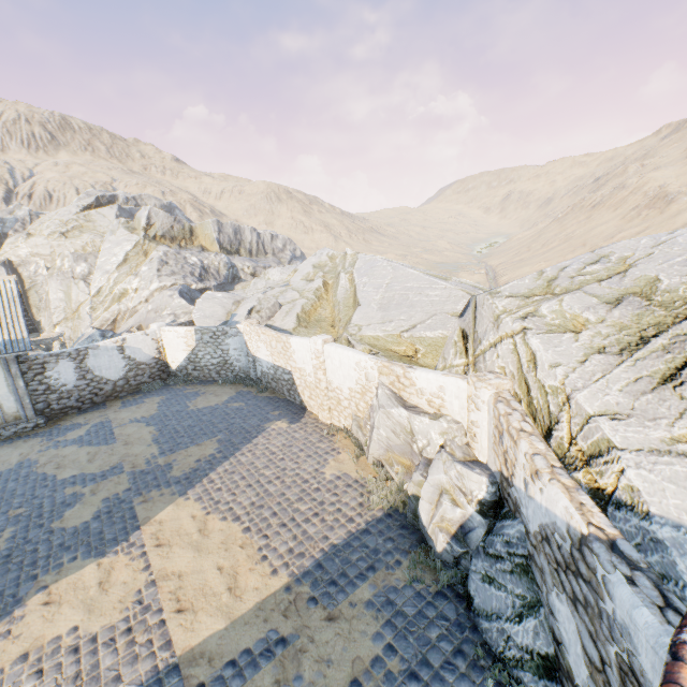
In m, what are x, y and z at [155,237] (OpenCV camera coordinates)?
(-19.52, -10.96, 35.59)

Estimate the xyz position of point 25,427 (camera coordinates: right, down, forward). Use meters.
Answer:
(-13.49, 3.57, 14.55)

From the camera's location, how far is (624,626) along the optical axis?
3.03 metres

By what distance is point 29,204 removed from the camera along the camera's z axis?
61.9 m

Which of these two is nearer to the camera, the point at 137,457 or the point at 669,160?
the point at 137,457

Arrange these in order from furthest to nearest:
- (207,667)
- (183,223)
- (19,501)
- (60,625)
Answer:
1. (183,223)
2. (19,501)
3. (60,625)
4. (207,667)

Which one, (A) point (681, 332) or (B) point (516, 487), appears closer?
(B) point (516, 487)

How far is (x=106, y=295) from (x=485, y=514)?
1508 inches

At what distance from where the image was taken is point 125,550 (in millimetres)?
7863

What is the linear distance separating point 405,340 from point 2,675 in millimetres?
12102

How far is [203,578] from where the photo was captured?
22.9 feet

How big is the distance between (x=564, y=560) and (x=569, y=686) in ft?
5.08

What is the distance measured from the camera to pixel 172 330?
61.7 feet

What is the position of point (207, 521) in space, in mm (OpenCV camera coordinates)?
(-3363, 4400, 8508)

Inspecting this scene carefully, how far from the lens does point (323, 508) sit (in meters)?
8.56

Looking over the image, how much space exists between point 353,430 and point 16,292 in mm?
15896

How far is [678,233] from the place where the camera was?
959 cm

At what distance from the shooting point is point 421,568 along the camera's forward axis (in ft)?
21.9

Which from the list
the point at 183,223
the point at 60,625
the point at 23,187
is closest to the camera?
the point at 60,625

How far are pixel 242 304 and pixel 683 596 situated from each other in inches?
837

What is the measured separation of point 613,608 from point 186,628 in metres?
6.50

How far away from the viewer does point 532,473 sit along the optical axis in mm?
4945
